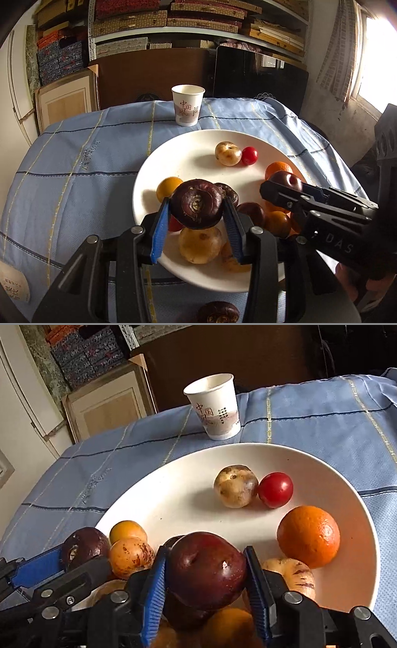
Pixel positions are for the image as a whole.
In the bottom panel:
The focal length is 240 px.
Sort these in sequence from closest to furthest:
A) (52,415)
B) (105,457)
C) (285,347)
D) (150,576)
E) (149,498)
1. (150,576)
2. (149,498)
3. (105,457)
4. (285,347)
5. (52,415)

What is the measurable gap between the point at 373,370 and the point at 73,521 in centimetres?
118.5

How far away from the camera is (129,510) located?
25.3 centimetres

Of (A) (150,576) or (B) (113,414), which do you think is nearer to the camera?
(A) (150,576)

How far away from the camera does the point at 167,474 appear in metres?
0.269

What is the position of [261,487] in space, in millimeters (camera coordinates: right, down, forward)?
(55, 0, 204)

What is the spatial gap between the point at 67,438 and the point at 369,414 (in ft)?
5.369

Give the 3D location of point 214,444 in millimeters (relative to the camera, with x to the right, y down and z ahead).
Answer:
(24, -62, 345)

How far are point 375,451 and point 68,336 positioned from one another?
5.449ft

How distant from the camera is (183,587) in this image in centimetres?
10.2

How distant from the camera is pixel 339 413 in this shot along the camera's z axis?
0.972 feet

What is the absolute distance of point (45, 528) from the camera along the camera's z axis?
345 mm

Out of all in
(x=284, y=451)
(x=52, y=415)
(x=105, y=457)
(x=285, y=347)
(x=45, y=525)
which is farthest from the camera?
(x=52, y=415)

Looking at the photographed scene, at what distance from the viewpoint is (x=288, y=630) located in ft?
0.216

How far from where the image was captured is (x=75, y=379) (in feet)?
4.350

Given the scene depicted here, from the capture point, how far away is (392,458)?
0.664ft

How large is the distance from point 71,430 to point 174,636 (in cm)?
156.7

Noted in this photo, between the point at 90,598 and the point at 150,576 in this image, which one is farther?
the point at 90,598

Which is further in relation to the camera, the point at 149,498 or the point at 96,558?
the point at 149,498

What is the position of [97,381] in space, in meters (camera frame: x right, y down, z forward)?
(-0.590, -0.608, 1.187)

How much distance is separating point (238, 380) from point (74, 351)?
3.483 feet

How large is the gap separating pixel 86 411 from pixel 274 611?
4.917 ft

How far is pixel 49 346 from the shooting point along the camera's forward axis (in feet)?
3.866
